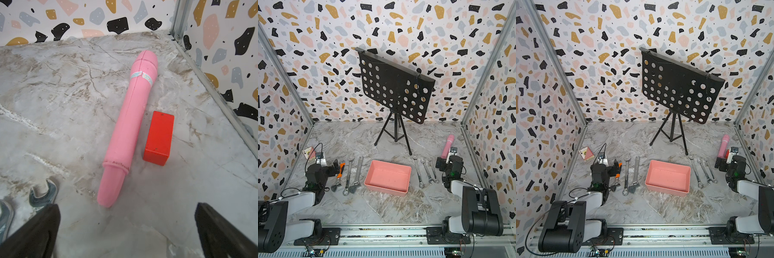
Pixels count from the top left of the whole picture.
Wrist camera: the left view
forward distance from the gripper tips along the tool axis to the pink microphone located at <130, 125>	9.8 cm.
